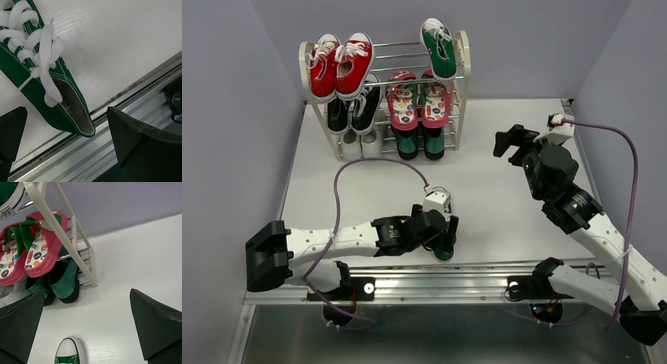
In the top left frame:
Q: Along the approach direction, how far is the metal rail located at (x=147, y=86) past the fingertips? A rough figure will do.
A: It's 11 centimeters.
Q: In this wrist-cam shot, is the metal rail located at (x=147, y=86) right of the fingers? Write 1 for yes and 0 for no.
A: 1
